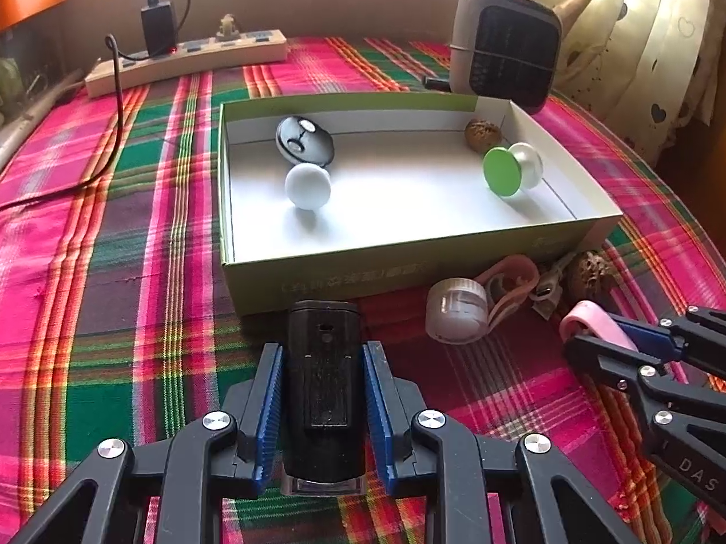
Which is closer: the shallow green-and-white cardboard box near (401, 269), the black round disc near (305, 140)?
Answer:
The shallow green-and-white cardboard box.
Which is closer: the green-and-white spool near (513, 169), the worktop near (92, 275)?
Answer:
The worktop.
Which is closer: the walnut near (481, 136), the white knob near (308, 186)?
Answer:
The white knob.
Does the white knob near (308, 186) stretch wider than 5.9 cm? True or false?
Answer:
False.
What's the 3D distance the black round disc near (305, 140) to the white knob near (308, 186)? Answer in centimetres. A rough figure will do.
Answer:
~5 cm.
